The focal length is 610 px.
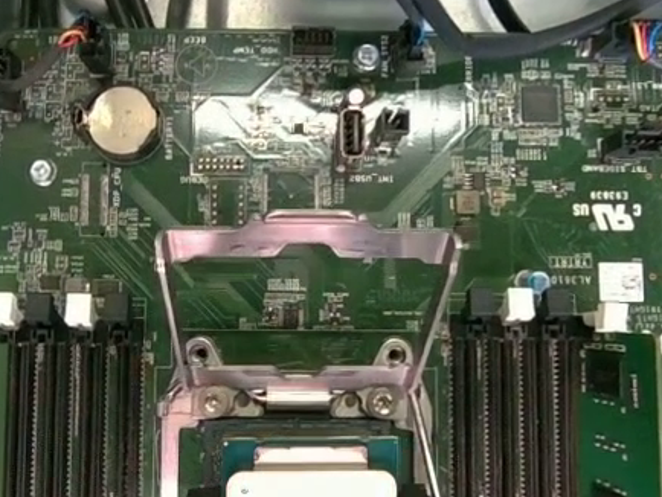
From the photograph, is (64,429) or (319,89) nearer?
(64,429)

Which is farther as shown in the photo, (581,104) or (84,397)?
(581,104)

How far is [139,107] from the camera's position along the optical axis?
16.8cm

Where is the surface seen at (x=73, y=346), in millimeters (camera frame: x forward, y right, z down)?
(160, -71, 27)

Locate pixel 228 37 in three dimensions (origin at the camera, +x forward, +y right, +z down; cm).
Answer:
(17.9, -3.1, -6.3)

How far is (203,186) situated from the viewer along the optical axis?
0.570ft

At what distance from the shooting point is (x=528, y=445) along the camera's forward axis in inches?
6.72

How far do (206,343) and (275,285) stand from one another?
0.083 feet

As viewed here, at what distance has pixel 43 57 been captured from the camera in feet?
0.510

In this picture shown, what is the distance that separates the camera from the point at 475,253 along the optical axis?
18.0 centimetres

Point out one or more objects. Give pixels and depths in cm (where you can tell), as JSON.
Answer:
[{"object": "cpu cover", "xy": [308, 247]}, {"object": "green board", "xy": [249, 121], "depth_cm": 17.7}]

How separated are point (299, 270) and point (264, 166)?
0.105 ft

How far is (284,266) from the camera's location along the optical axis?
0.174 m

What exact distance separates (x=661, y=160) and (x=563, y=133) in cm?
3.0

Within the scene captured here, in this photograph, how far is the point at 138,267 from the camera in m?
0.169

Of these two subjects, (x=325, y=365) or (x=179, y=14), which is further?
(x=179, y=14)

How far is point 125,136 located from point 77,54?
3.2cm

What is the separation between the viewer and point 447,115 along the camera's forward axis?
0.184 meters
